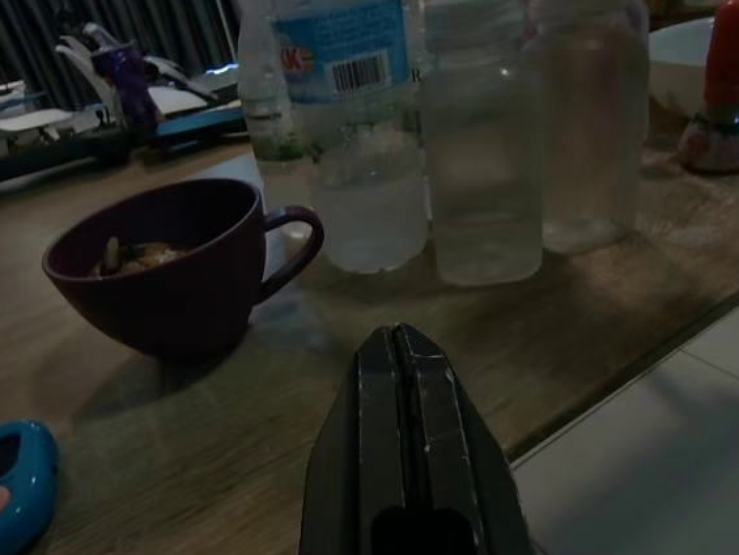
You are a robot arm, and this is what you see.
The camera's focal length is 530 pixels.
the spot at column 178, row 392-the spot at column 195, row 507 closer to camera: The spot at column 195, row 507.
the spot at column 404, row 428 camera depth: 7.4 cm.
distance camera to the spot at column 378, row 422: 7.5 cm.
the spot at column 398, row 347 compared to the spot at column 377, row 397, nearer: The spot at column 377, row 397.
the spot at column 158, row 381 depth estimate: 23.0 cm.
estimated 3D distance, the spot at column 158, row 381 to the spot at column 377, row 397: 18.0 cm.
